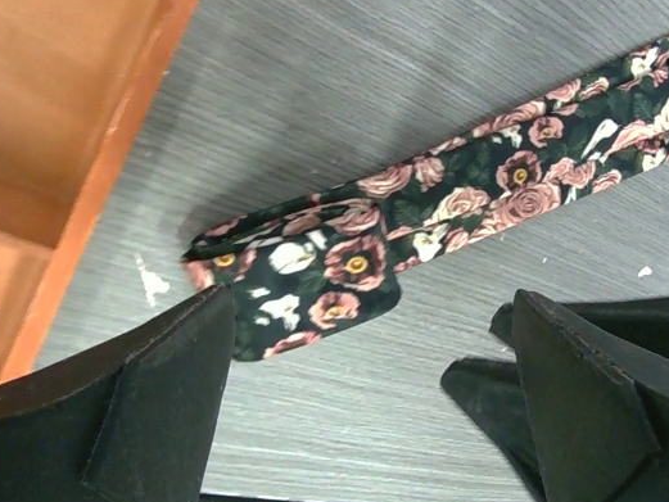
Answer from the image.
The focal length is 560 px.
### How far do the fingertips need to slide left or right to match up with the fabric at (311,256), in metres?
About 0.022 metres to the left.

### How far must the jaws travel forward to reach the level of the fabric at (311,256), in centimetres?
4.0 centimetres.

